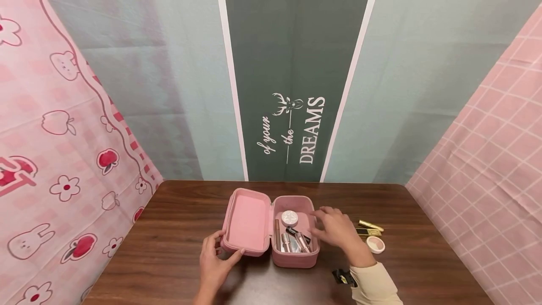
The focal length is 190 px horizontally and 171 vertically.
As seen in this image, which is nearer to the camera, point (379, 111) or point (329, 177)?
point (379, 111)

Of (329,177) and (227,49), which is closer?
(227,49)

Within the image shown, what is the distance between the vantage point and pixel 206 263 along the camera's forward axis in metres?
0.410

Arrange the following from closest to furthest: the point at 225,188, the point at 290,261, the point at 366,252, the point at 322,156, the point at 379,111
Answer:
the point at 366,252 → the point at 290,261 → the point at 379,111 → the point at 322,156 → the point at 225,188

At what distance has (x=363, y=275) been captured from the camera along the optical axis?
14.35 inches

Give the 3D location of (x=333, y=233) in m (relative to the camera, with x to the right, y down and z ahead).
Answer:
(0.145, 0.195, 0.423)

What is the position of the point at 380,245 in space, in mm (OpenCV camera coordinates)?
(331, 301, 570)

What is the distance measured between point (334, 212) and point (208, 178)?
52.1cm

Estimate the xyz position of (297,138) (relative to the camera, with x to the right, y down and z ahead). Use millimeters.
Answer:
(104, -53, 662)

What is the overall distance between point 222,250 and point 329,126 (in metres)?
0.500

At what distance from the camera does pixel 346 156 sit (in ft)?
2.336

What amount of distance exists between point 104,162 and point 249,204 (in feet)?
1.392

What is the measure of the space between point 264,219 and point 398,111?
0.539m

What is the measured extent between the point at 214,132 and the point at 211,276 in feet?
1.433

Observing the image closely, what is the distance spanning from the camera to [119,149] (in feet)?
1.875

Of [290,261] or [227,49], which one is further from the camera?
[290,261]

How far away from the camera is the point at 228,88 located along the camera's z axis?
1.775 feet

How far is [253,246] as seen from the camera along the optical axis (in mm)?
543

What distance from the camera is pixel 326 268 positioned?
52.4cm

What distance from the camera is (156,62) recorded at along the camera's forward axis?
0.484 meters

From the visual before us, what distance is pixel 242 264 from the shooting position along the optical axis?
0.549 meters

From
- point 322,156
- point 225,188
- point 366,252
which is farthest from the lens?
point 225,188

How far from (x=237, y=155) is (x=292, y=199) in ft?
0.856
